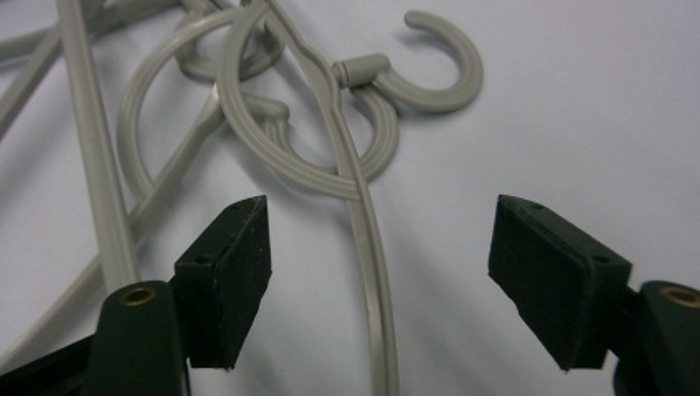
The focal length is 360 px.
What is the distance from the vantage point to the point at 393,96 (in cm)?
18.0

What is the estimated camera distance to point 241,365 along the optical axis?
13.4 centimetres

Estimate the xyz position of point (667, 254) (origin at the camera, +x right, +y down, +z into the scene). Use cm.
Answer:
(12.8, 2.2, 14.2)

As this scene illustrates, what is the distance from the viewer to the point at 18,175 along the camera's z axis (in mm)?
176

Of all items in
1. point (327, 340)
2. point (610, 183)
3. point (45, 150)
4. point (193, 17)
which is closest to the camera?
point (327, 340)

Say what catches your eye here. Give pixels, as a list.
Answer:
- grey plastic hanger (364, 215)

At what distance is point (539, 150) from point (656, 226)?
5.5 cm

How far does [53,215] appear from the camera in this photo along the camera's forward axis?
0.17m

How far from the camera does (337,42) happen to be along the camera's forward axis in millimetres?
205

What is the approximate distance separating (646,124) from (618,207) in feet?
0.16

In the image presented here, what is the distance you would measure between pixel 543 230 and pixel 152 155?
17.4 centimetres

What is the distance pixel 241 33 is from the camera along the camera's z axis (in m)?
0.18

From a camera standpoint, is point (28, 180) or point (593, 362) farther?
point (28, 180)

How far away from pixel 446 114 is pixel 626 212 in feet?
0.29

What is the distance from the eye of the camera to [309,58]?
187 mm

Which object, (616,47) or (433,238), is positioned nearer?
(433,238)

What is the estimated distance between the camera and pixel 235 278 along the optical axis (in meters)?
0.07

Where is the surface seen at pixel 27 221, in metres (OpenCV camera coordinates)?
(-0.149, 0.011, 0.165)
